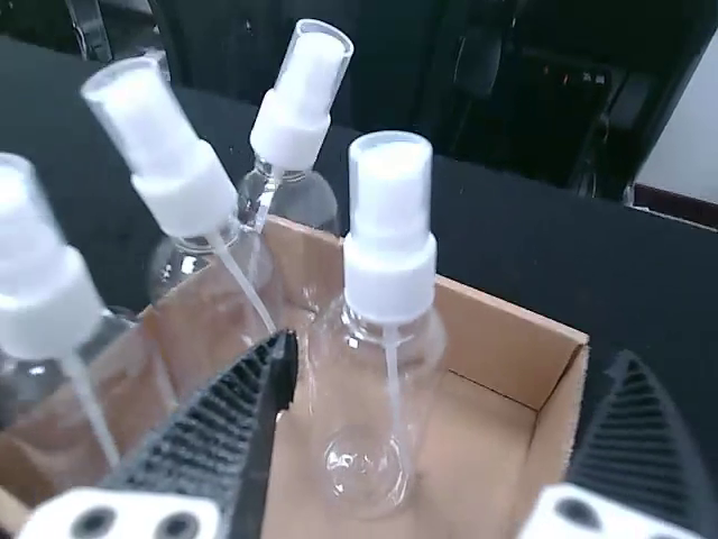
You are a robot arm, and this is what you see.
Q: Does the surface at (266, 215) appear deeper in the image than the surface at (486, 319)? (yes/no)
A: No
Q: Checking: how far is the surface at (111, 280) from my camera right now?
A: The camera is 10.6 inches from the surface at (111, 280).
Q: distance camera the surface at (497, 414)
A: About 8.8 inches from the camera.
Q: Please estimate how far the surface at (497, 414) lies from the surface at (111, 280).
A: Roughly 8.0 inches.
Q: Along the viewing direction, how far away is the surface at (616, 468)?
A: About 3.3 inches from the camera.
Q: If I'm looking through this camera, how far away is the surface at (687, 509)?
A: Roughly 3.0 inches.
